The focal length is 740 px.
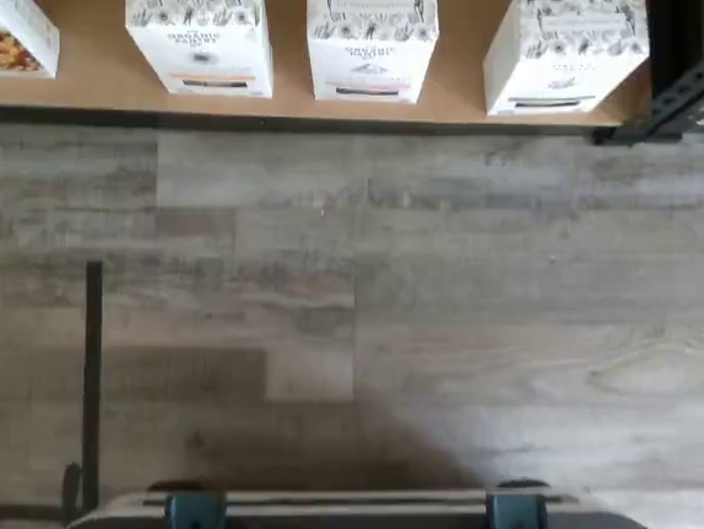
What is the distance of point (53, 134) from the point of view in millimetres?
929

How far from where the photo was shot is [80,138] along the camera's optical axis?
929 mm

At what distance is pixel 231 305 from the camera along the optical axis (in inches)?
35.80

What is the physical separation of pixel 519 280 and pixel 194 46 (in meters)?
0.47

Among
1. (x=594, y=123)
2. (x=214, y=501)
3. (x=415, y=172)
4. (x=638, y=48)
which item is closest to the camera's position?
(x=214, y=501)

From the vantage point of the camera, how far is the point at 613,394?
0.90m

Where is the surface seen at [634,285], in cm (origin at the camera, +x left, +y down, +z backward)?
(-35.1, 2.6, -91.9)

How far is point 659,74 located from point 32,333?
0.80 meters

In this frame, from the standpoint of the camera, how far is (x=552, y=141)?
0.94m

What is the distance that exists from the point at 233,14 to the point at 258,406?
0.45 meters

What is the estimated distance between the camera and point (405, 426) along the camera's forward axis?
0.89m

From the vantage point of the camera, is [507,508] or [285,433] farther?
[285,433]

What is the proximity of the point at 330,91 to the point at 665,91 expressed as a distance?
0.35 meters

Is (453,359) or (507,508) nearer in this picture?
(507,508)

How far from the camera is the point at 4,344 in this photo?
2.966ft

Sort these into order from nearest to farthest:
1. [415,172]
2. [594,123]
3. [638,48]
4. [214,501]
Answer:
[214,501], [638,48], [594,123], [415,172]

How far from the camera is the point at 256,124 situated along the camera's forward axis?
90.4 centimetres

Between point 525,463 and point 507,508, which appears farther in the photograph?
point 525,463

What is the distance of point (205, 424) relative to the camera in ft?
2.93

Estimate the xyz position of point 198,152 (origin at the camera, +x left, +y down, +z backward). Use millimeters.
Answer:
(193, -140, -929)

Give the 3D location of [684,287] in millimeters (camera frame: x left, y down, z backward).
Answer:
(-414, 29, -920)

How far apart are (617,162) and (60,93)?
0.68 meters

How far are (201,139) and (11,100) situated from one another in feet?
0.72
